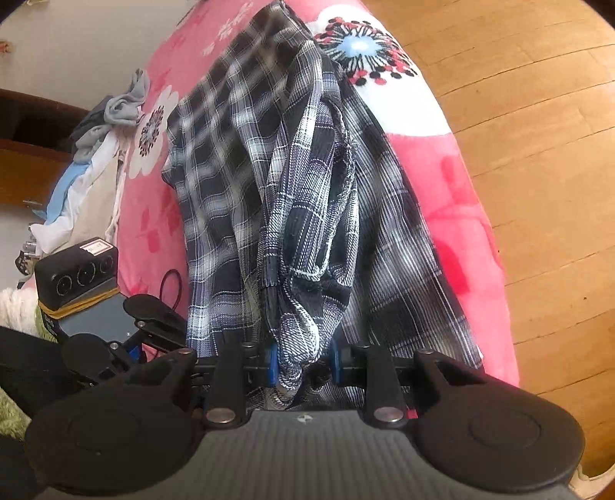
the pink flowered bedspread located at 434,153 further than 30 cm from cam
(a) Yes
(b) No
b
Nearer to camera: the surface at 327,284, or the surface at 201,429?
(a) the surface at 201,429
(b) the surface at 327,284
a
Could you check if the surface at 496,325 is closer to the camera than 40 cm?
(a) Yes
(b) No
a
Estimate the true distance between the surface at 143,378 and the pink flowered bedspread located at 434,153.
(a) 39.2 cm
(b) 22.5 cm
b
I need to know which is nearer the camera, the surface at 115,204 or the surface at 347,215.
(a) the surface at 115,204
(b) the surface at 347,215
b
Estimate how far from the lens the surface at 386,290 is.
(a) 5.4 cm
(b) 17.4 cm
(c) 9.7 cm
b
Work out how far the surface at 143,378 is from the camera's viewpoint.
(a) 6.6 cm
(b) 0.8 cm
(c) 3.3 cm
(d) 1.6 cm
a
